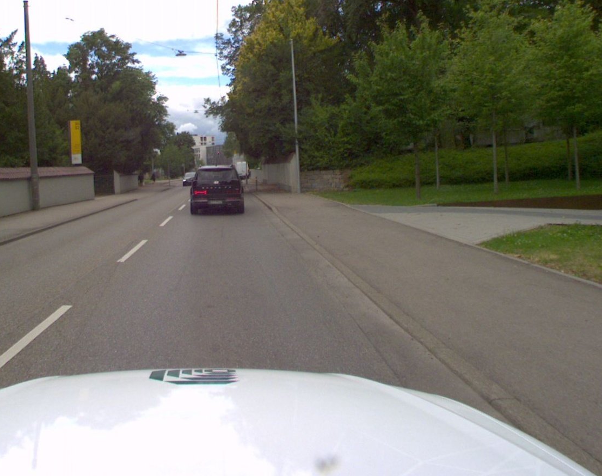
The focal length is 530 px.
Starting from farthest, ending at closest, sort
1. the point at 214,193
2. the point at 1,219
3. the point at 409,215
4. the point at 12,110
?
1. the point at 12,110
2. the point at 1,219
3. the point at 214,193
4. the point at 409,215

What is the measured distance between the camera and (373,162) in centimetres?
2834

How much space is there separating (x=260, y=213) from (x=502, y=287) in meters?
13.4

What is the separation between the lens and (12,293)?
6.27 meters

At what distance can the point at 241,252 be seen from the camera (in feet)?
33.4

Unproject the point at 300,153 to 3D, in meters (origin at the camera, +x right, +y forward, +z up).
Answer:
(-0.20, 29.27, 4.58)

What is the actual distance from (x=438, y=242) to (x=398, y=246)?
692mm

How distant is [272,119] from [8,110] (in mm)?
16573

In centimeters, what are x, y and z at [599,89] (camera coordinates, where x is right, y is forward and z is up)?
(1029, 2105, 536)

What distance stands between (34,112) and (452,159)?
20508 mm

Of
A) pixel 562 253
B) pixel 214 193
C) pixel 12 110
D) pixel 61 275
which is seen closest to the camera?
pixel 61 275

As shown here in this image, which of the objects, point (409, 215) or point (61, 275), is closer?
point (61, 275)

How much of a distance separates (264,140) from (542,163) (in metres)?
13.7

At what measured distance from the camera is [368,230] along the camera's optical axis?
12.9 m

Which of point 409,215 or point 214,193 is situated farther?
point 214,193

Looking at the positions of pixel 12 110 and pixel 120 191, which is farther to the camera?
pixel 120 191

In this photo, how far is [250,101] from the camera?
30.4 meters

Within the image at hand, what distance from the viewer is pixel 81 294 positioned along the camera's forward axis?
636 cm

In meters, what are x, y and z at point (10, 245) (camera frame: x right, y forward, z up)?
(-7.07, 11.82, -0.28)

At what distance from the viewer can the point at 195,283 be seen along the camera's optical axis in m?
7.20

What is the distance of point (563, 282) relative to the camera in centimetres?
706

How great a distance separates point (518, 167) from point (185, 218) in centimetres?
1784

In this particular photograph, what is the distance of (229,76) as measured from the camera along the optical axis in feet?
115
